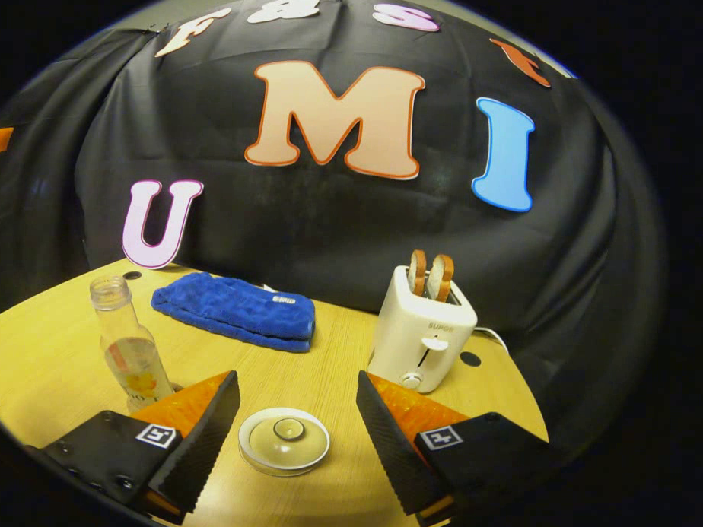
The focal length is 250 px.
lens-to-point at 184,268 distance ... 59.5 centimeters
farther object (the point at 503,349 | the point at 484,388) ... the point at 503,349
the point at 491,373 distance from lens ... 40.0 centimeters
more distant of the point at 145,251 / the point at 460,309 ... the point at 145,251
depth to the point at 364,96 ... 41.8 centimeters
